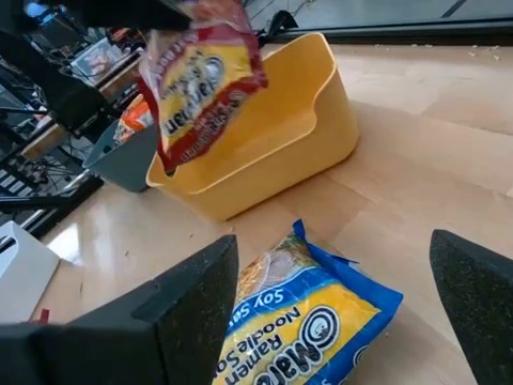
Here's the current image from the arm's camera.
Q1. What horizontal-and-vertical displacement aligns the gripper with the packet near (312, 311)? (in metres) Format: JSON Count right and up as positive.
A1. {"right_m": -0.003, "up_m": -0.071}

